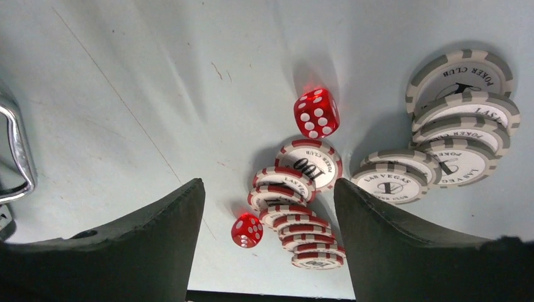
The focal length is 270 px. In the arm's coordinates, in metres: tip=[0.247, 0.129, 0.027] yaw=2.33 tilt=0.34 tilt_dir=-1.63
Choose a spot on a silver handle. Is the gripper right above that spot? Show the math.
Silver handle: at (19, 146)
Spot straight below the gripper: (272, 170)
Error right in the picture ≈ -0.191 m
Error up in the picture ≈ -0.009 m (measured parallel to the ground, though from here the point appears above the landing spot)
Picture right, in the arm's axes = (cos(yaw), sin(yaw)) = (cos(2.33), sin(2.33)) = (-0.688, 0.725)
Picture up, in the arm's axes = (-sin(yaw), cos(yaw)) = (-0.725, -0.688)
Move = error right × picture right + error up × picture up = -0.191 × (-0.688, 0.725) + (-0.009) × (-0.725, -0.688) = (0.138, -0.132) m
Goal = tip + move = (0.247, 0.129) + (0.138, -0.132) = (0.385, -0.003) m
Distance to move = √(0.138² + (-0.132)²) = 0.191 m
Lined up (within 0.02 m)? 0.191 ≥ 0.02, so no
